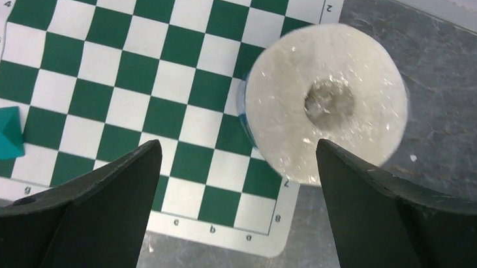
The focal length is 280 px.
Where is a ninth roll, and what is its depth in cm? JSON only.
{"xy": [327, 104], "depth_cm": 18.6}
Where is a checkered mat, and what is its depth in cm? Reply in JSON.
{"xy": [124, 53], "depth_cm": 27.7}
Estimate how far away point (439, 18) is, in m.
0.298
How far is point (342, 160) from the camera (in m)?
0.113
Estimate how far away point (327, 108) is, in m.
0.186
